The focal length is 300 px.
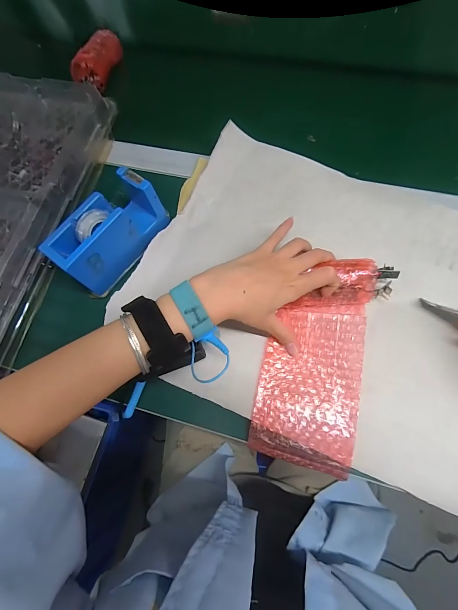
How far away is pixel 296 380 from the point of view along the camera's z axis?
0.312 m

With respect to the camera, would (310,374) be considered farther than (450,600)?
No

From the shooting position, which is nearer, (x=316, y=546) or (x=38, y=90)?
(x=316, y=546)

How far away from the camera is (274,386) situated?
1.019 feet

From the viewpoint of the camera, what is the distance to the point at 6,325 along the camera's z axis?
13.33 inches

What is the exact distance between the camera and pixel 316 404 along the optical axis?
29.9 centimetres

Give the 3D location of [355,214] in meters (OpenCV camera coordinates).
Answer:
(0.150, -0.108, 0.359)

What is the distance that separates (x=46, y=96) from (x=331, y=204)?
43.3 cm

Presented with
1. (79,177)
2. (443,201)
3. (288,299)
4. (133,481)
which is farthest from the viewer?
(133,481)

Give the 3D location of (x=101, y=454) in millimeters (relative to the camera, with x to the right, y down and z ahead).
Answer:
(-286, 335, 677)

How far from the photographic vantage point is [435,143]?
16.66 inches

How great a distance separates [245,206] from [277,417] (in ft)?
0.834

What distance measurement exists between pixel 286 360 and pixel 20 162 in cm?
43.2

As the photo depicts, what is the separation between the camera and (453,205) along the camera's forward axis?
35.7cm

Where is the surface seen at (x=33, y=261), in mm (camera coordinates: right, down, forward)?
(-233, -52, 359)

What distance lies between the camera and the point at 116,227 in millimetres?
321

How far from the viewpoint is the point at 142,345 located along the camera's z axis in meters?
0.240

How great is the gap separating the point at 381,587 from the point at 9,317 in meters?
0.486

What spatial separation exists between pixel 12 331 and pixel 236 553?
0.326 meters

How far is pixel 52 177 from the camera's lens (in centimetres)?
37.8

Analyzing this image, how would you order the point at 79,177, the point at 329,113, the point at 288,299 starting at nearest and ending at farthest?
1. the point at 288,299
2. the point at 79,177
3. the point at 329,113

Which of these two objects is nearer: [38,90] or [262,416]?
[262,416]

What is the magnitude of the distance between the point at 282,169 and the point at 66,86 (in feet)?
1.077
